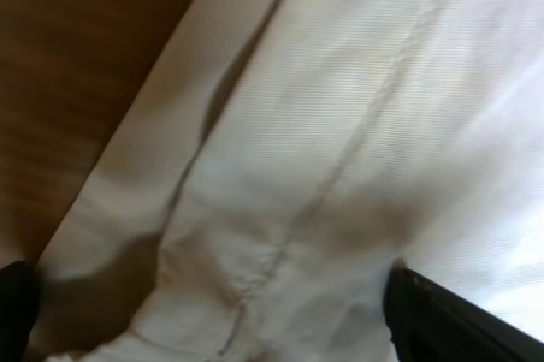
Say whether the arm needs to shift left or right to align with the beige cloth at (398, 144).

right

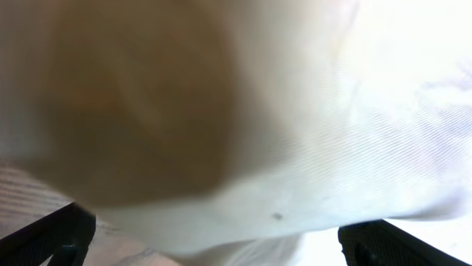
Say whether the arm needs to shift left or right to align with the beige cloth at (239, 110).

right

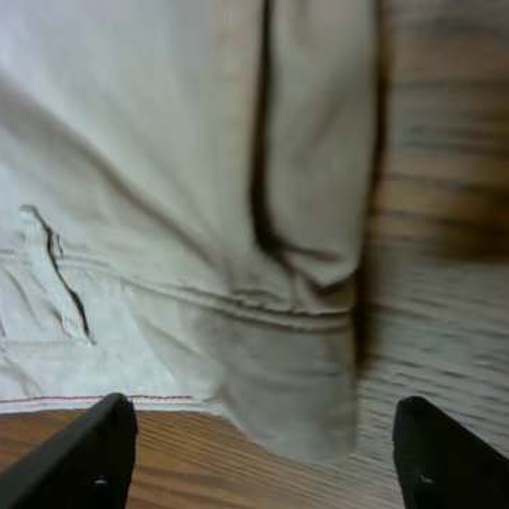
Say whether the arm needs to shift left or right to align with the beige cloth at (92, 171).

left

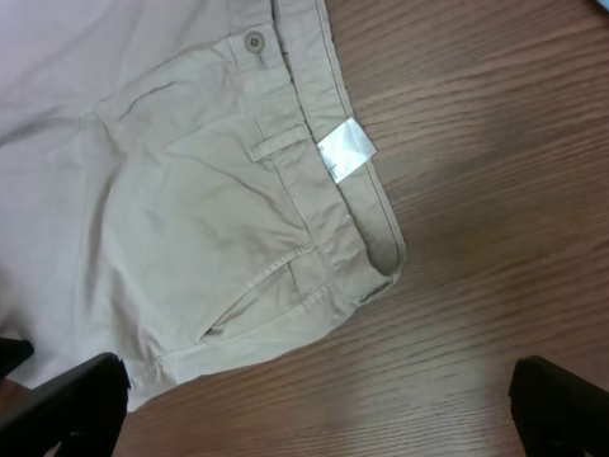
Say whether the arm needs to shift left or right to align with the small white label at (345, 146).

right

